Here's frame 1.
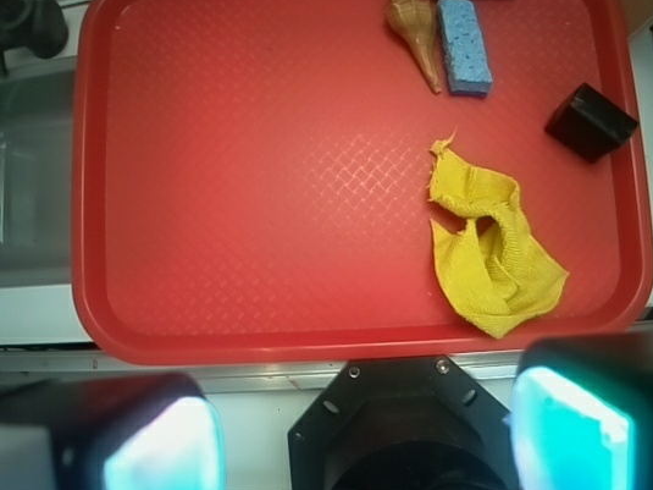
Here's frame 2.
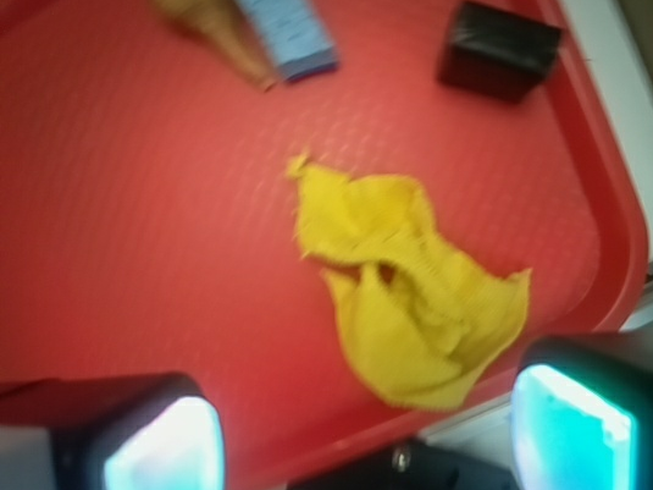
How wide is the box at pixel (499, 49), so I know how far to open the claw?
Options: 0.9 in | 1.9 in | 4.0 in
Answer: 1.9 in
